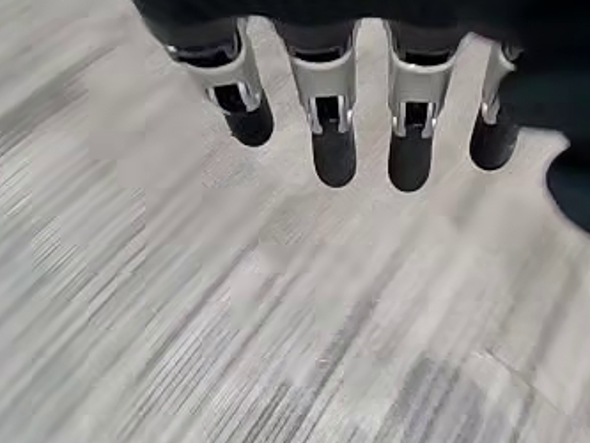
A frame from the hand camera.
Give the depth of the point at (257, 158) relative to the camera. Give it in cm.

approx. 65.0 cm

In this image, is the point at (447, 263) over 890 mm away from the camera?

no

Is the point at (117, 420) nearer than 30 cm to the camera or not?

no

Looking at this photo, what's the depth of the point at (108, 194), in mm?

approx. 594 mm

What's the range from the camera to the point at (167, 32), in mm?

approx. 125 mm

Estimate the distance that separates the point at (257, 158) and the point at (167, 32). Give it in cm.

approx. 52.7 cm

